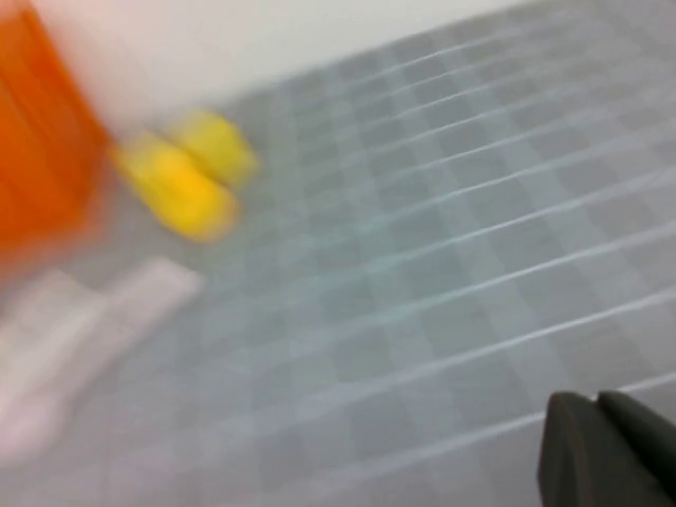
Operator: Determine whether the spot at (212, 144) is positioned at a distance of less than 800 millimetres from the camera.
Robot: yes
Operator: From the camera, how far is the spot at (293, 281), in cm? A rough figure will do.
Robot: 39 centimetres
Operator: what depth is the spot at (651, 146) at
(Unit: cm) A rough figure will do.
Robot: 40 centimetres
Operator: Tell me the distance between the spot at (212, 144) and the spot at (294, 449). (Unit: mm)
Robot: 255 millimetres
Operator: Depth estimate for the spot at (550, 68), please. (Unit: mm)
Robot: 500 millimetres
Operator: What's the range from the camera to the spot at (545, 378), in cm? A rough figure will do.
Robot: 30 centimetres
